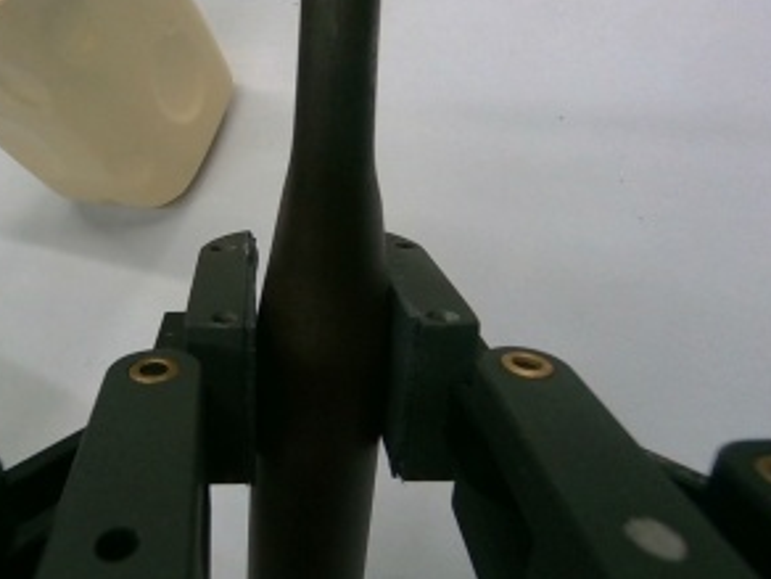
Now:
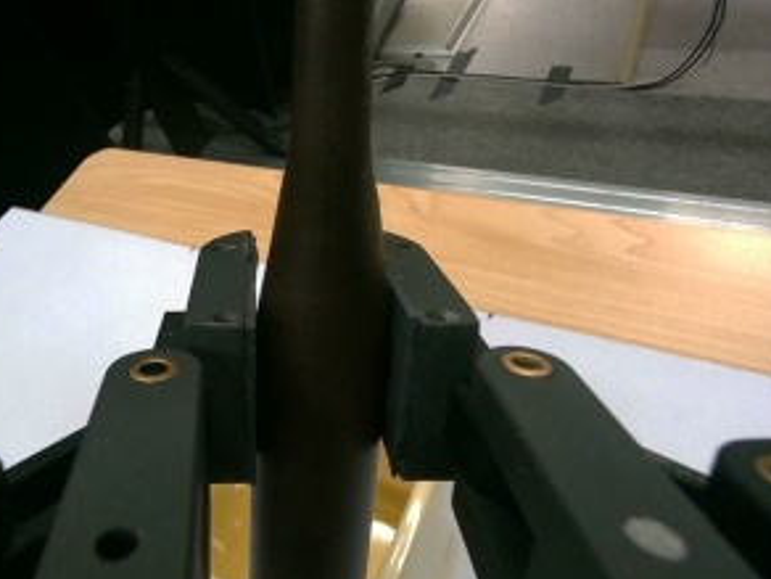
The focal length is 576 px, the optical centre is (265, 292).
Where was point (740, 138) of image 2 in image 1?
out of view
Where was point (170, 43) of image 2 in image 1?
out of view
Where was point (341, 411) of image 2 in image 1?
on the gripper
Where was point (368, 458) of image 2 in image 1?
on the gripper
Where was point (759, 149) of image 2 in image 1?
out of view
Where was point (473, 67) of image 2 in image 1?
out of view
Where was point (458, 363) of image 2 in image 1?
on the gripper
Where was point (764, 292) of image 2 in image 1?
out of view
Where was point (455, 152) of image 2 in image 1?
out of view
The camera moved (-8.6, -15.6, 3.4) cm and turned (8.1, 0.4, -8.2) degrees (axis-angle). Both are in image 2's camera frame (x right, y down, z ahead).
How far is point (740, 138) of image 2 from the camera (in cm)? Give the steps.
Match in image 1: out of view, so can't triangulate
Depth by eye ≈ 117.0 cm
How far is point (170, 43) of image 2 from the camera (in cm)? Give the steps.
Match in image 1: out of view, so can't triangulate
Depth by eye ≈ 131.7 cm
